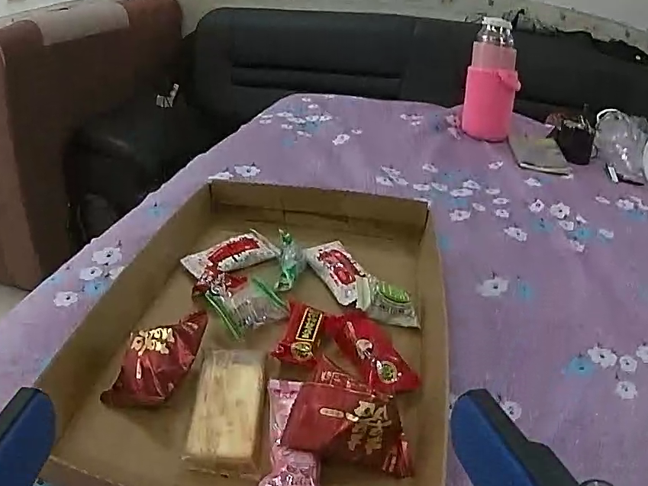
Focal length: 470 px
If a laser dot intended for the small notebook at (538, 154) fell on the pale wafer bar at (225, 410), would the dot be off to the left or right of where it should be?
Left.
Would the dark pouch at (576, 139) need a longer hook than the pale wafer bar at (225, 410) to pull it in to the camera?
Yes.
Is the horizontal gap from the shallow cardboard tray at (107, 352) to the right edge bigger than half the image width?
Yes.
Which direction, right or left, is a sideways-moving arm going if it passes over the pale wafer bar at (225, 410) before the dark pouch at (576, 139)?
Right.
